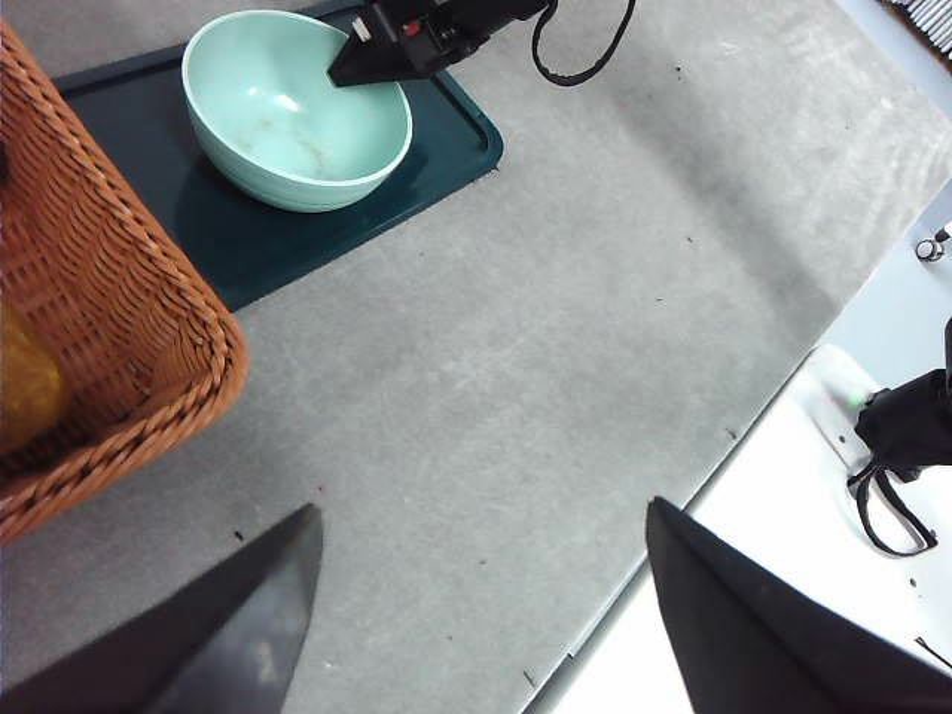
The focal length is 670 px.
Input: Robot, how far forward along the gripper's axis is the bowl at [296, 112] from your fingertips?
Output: 34.8cm along the approach axis.
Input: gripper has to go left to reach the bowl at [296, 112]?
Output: yep
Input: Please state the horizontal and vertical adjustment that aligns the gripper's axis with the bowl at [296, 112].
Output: It's 12.1cm to the left and 6.7cm up.
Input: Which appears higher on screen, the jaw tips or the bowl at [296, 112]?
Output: In the picture, the bowl at [296, 112] appears higher than the jaw tips.
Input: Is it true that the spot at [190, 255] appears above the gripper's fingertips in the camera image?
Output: Yep.
